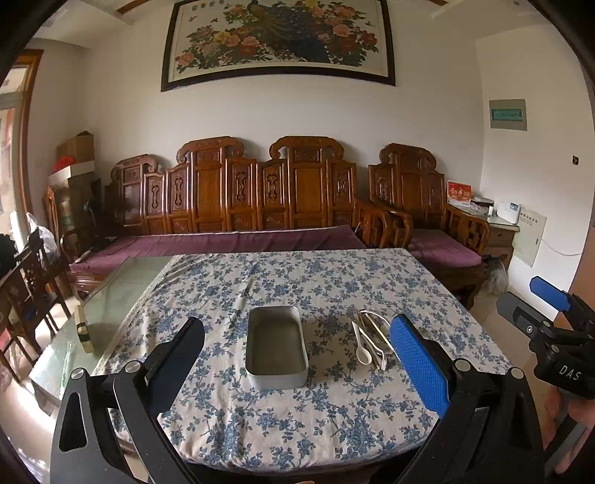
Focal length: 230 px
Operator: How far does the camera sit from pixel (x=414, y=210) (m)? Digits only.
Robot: 1.595
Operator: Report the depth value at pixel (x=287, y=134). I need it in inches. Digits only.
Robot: 57.8
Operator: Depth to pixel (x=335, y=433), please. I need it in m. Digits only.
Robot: 0.303
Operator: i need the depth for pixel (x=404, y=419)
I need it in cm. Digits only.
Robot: 31.1
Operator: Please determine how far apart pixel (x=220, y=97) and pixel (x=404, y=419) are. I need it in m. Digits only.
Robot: 1.909
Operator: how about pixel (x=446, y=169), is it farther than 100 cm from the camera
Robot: yes
